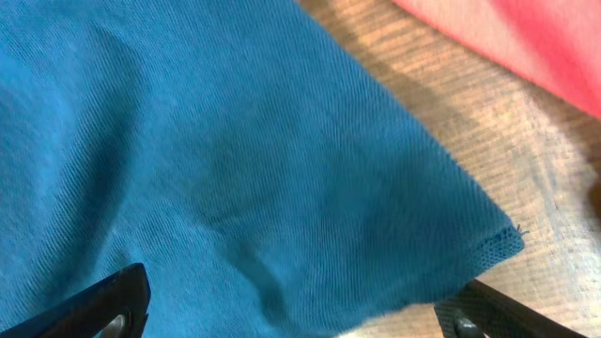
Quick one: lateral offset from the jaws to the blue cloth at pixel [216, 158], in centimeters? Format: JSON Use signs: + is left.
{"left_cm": 2.9}
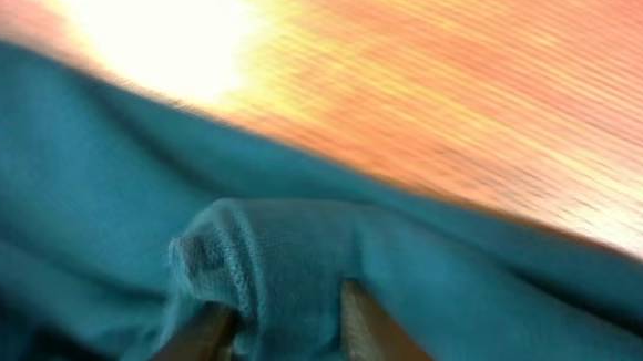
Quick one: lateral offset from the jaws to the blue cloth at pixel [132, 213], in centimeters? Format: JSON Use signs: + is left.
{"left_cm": 5.7}
